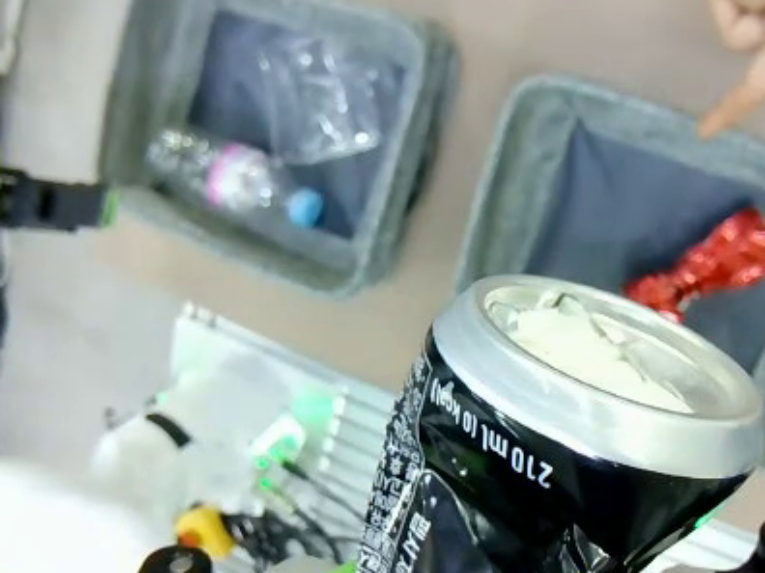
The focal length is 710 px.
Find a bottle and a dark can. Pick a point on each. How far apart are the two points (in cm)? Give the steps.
Bottle: at (234, 180), depth ~ 57.9 cm
Dark can: at (553, 456), depth ~ 8.7 cm
Gap in the image plane ~ 24.1 cm
Depth gap = 57.9 - 8.7 = 49.2 cm
Distance = sqrt(gap in the image plane**2 + depth gap**2) = sqrt(24.1**2 + 49.2**2) = 54.8 cm
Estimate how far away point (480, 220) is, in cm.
49.8
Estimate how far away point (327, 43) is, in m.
0.568
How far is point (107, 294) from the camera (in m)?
1.941
